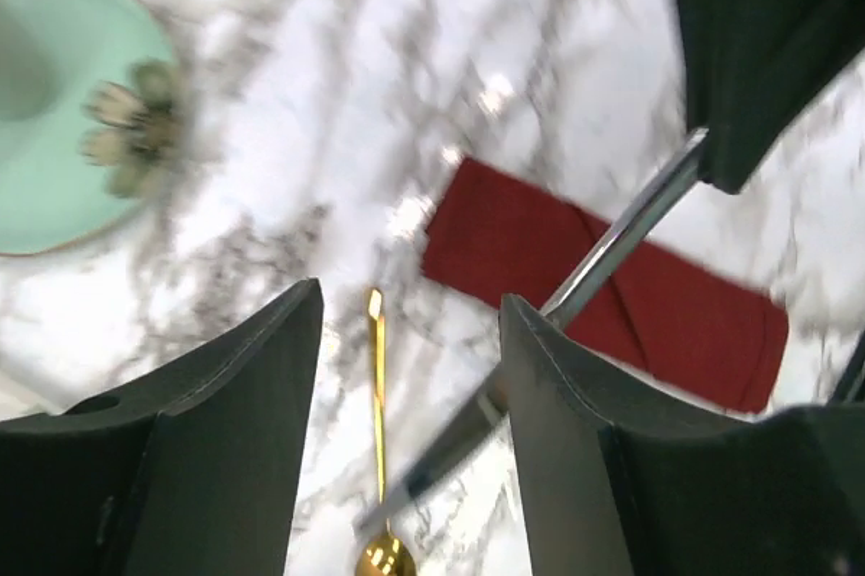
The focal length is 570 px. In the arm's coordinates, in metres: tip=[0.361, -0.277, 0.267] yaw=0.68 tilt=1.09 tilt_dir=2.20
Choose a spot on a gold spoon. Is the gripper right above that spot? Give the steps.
Gold spoon: pixel (386, 550)
Where the gripper would land: (387, 340)
Gap right in the image ≈ 0.001 m
Gap up in the image ≈ -0.134 m
Image right, in the arm's axes = (cos(yaw), sin(yaw)) = (cos(0.68), sin(0.68)) = (0.778, 0.629)
Image up, in the arm's axes = (-sin(yaw), cos(yaw)) = (-0.629, 0.778)
Move = gap right · image right + gap up · image up = 0.001 · (0.778, 0.629) + (-0.134) · (-0.629, 0.778) = (0.085, -0.104) m
Goal = tip + move = (0.361, -0.277) + (0.085, -0.104) = (0.446, -0.381) m
Length of the move = √(0.085² + (-0.104)²) = 0.134 m
Lined up (within 0.02 m)? 0.134 ≥ 0.02, so no
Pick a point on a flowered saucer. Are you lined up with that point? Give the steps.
Flowered saucer: pixel (52, 178)
Where the gripper would land: (387, 340)
Gap right in the image ≈ -0.225 m
Gap up in the image ≈ 0.103 m
Image right, in the arm's axes = (cos(yaw), sin(yaw)) = (cos(0.68), sin(0.68)) = (0.778, 0.629)
Image up, in the arm's axes = (-sin(yaw), cos(yaw)) = (-0.629, 0.778)
Move = gap right · image right + gap up · image up = -0.225 · (0.778, 0.629) + 0.103 · (-0.629, 0.778) = (-0.240, -0.061) m
Goal = tip + move = (0.361, -0.277) + (-0.240, -0.061) = (0.121, -0.338) m
Length of the move = √((-0.240)² + (-0.061)²) = 0.248 m
Lined up (within 0.02 m)? 0.248 ≥ 0.02, so no
